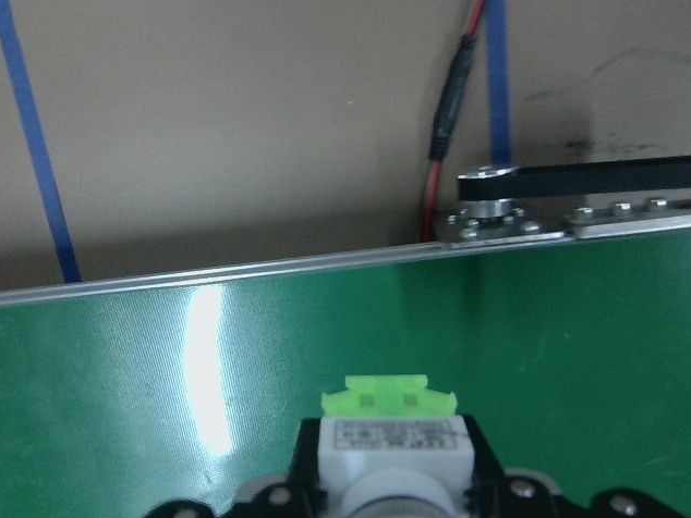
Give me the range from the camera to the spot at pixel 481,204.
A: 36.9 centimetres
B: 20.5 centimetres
B

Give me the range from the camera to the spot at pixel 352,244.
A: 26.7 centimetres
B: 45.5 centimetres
A

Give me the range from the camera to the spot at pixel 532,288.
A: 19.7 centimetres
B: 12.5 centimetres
A

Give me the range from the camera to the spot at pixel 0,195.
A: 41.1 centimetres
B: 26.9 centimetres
B

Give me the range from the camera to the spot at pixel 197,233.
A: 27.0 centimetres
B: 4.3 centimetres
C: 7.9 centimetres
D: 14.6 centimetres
A

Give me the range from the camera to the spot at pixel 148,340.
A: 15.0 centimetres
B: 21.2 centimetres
B

